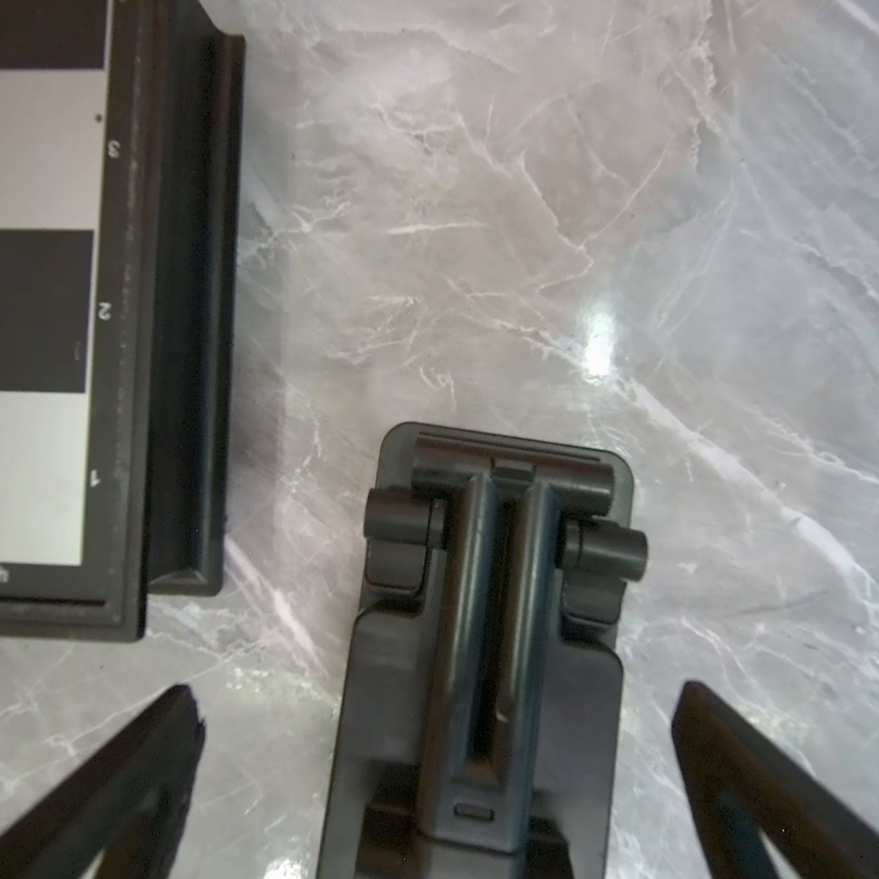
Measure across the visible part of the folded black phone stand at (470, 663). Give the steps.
Physical size ≈ 6.8 cm
Edge pixels: (349, 647), (622, 684)
Size in pixels = √((622 - 349)² + (684 - 647)²) = 275 px
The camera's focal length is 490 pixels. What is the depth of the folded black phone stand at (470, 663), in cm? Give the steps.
Distance from the camera = focal length × physical size / size in pixels = 490 × 6.8 / 275 = 12.1 cm
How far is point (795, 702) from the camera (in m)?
0.14
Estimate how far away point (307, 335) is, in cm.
14.7
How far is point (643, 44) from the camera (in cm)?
14.6
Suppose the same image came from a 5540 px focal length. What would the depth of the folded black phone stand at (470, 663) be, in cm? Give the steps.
Distance from the camera = focal length × physical size / size in pixels = 5540 × 6.8 / 275 = 137.0 cm
